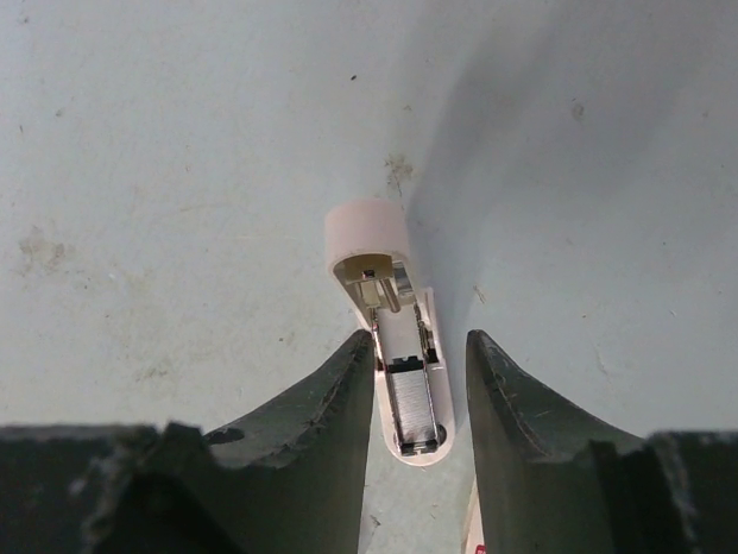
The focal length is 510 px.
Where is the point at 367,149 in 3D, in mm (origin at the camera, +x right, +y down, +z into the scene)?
(0, -49, 197)

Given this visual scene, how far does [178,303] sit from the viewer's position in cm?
21.1

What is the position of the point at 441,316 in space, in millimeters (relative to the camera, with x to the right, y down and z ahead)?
(28, 15, 195)

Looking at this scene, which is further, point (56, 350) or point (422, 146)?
point (56, 350)

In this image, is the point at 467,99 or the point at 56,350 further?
the point at 56,350

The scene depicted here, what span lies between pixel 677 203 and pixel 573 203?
3.9 centimetres

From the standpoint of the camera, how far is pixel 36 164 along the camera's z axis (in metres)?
0.22

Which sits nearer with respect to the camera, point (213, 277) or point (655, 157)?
point (655, 157)

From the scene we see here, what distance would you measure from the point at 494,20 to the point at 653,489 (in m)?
0.19

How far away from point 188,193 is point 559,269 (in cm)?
14.7

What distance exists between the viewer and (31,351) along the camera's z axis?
221mm

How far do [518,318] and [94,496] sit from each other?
17.2cm

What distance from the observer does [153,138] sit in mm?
210

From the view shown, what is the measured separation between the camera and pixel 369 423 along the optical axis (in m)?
0.15

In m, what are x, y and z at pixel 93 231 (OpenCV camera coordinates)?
(-0.109, -0.018, 0.216)

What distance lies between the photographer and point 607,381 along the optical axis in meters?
0.18

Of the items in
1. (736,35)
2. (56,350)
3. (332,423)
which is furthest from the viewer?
(56,350)

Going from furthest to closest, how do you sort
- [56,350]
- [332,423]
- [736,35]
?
[56,350] → [736,35] → [332,423]

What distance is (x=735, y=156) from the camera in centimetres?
17.6

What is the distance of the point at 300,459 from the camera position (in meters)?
0.07

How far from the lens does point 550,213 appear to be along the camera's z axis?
18.7cm

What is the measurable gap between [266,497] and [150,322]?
173 mm

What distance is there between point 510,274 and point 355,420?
9.6 cm
